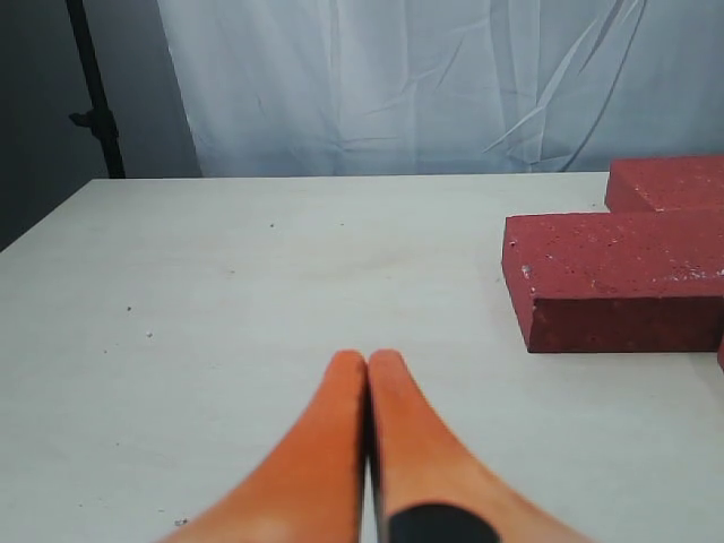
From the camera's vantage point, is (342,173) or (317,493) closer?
(317,493)

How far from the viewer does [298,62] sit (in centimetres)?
67.1

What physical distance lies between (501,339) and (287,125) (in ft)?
1.37

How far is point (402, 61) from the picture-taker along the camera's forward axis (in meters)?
0.66

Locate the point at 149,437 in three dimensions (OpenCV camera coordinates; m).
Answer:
(-0.134, 0.122, 0.357)

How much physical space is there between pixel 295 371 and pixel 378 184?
0.33 metres

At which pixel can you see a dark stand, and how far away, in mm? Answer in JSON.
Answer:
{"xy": [96, 92], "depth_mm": 720}

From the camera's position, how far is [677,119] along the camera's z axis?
0.69 metres

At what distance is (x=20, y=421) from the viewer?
37.4 cm

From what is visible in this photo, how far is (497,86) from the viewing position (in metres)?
0.67

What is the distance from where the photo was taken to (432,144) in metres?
0.71

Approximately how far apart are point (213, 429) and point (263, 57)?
0.47 meters

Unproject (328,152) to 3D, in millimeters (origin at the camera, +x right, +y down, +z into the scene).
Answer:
(-42, -122, 725)

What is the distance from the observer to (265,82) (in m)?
0.69

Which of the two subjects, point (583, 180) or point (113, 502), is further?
point (583, 180)

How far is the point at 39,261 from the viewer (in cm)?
55.6

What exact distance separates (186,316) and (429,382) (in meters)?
0.21

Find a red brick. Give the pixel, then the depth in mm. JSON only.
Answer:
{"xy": [617, 284], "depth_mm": 390}

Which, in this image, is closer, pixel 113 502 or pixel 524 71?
pixel 113 502
